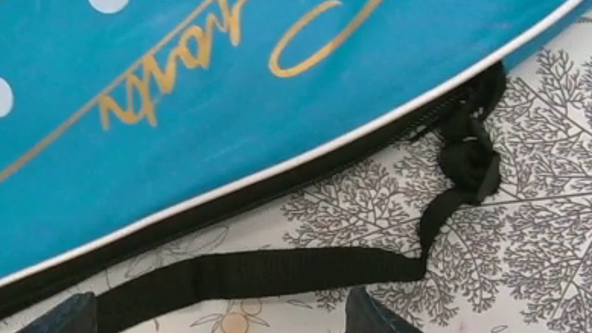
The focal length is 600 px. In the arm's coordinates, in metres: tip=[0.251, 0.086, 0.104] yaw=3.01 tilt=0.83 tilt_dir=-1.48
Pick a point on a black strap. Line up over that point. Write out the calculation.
Black strap: at (271, 272)
Where the gripper would land: (279, 262)
Error right in the picture ≈ -0.003 m
Error up in the picture ≈ -0.004 m
Picture right, in the arm's axes = (cos(yaw), sin(yaw)) = (cos(3.01), sin(3.01)) = (-0.991, 0.131)
Picture up, in the arm's axes = (-sin(yaw), cos(yaw)) = (-0.131, -0.991)
Move = error right × picture right + error up × picture up = -0.003 × (-0.991, 0.131) + (-0.004) × (-0.131, -0.991) = (0.003, 0.004) m
New position = tip + move = (0.251, 0.086) + (0.003, 0.004) = (0.254, 0.090) m
Distance to move = √(0.003² + 0.004²) = 0.005 m
Lined up before the move (within 0.02 m)? 0.005 < 0.02, so yes
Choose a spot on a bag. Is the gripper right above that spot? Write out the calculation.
Bag: at (23, 70)
Where the gripper would land: (279, 262)
Error right in the picture ≈ -0.096 m
Error up in the picture ≈ 0.075 m
Picture right, in the arm's axes = (cos(yaw), sin(yaw)) = (cos(3.01), sin(3.01)) = (-0.991, 0.131)
Picture up, in the arm's axes = (-sin(yaw), cos(yaw)) = (-0.131, -0.991)
Move = error right × picture right + error up × picture up = -0.096 × (-0.991, 0.131) + 0.075 × (-0.131, -0.991) = (0.085, -0.087) m
New position = tip + move = (0.251, 0.086) + (0.085, -0.087) = (0.336, -0.001) m
Distance to move = √(0.085² + (-0.087)²) = 0.122 m
Lined up (within 0.02 m)? 0.122 ≥ 0.02, so no
